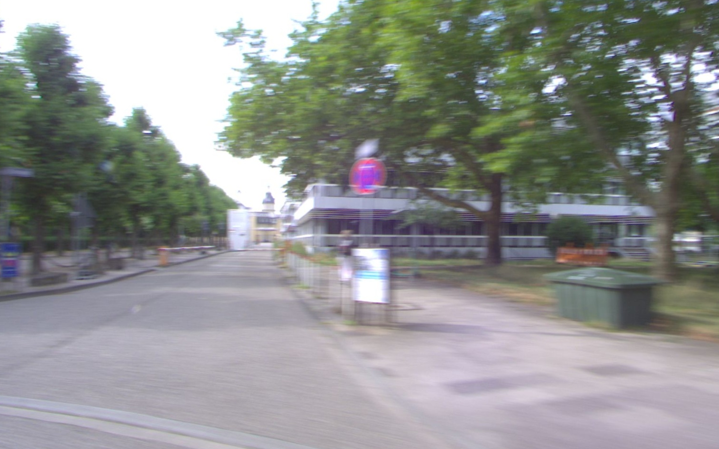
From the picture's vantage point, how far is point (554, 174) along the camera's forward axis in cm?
824

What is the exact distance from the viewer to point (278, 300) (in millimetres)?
11892

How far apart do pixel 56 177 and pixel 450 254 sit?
85.4ft

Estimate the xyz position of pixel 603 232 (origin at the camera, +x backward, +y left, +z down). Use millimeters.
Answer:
(-40746, -22176, 694)

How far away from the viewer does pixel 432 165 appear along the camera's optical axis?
24.8 m

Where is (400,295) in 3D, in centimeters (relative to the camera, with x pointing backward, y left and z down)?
(-1214, -109, 179)

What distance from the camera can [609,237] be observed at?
134 feet

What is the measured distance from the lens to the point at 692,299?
29.8 feet

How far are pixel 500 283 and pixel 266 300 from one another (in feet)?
22.5

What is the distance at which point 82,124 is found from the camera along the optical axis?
2120 centimetres

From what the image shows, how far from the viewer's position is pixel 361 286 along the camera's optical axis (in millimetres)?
14652

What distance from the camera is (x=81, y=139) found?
19.9 m

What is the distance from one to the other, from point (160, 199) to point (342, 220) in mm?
12825

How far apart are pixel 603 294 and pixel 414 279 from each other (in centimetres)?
1071

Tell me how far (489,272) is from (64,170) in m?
17.0

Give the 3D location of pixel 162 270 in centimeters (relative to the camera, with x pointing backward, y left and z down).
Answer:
(-2284, 927, 213)

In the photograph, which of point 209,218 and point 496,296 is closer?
point 496,296

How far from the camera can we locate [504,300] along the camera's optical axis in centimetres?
1075

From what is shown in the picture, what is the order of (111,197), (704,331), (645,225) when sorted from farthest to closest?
(645,225), (111,197), (704,331)

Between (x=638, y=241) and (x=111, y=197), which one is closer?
(x=111, y=197)

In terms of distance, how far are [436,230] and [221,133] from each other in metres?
23.0

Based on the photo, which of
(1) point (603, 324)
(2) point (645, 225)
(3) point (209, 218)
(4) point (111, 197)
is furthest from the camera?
(3) point (209, 218)

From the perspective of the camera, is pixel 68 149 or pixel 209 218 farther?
pixel 209 218
